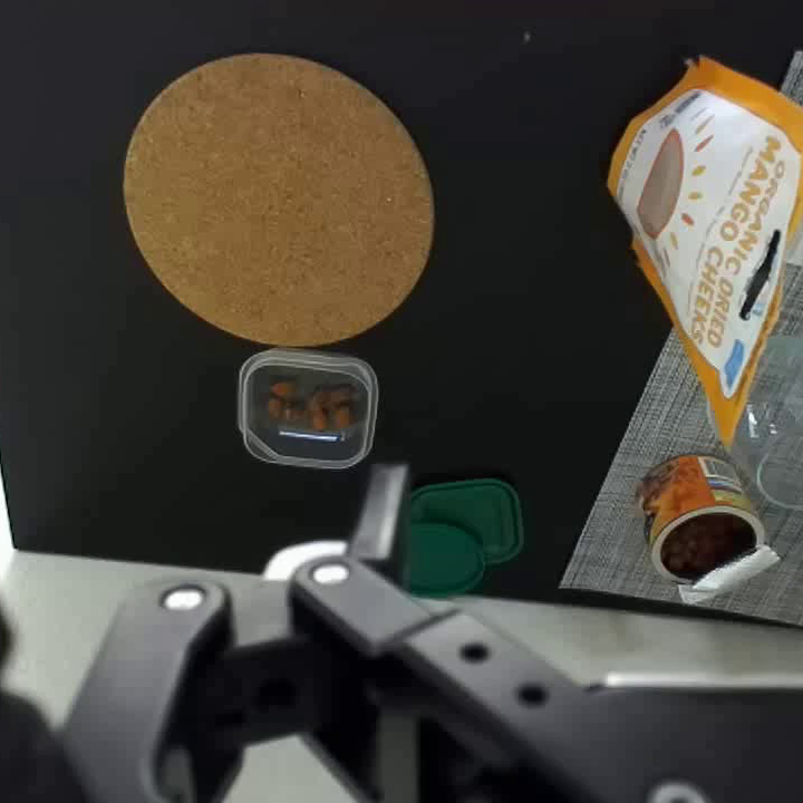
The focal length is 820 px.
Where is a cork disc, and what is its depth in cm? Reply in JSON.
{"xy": [279, 202], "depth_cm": 49.3}
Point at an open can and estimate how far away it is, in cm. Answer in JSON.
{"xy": [688, 502], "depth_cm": 57.6}
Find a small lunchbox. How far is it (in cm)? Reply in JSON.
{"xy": [255, 429], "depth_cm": 59.4}
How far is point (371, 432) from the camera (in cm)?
59.7
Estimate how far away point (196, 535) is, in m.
0.653
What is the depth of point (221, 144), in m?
0.473
